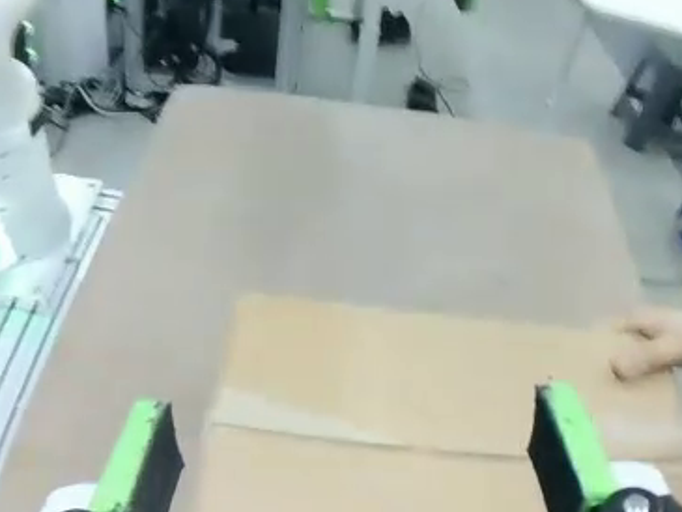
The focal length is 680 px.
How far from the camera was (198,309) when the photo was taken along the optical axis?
0.624 m

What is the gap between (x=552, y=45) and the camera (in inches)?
127.36

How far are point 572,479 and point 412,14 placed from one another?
3.375 m

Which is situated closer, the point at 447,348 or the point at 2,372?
the point at 447,348

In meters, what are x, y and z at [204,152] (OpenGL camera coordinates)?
(-0.164, 0.124, -0.795)

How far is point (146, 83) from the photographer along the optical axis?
90.81 inches

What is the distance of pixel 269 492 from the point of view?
0.390m

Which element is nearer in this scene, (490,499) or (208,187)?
(490,499)

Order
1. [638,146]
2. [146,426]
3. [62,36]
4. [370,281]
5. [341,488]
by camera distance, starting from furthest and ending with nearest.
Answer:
[638,146] → [62,36] → [370,281] → [341,488] → [146,426]

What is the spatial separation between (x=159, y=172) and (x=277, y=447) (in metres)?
0.441

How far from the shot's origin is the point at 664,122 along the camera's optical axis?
8.569ft

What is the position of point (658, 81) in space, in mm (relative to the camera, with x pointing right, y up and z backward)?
(1287, 689, -2454)

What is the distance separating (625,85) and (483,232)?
8.904ft

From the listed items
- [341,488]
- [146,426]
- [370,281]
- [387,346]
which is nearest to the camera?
[146,426]

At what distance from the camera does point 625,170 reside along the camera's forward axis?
247.9 centimetres

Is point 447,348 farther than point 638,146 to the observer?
No

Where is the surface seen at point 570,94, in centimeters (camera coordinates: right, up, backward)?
(104.3, 72.0, -286.9)

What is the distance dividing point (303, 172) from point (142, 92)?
1736 millimetres

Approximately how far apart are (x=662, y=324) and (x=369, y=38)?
6.118 feet

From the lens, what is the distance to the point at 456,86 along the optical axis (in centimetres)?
274.5

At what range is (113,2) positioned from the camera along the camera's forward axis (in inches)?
84.66

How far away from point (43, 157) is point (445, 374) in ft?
1.818

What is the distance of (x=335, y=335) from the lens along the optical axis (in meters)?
0.481
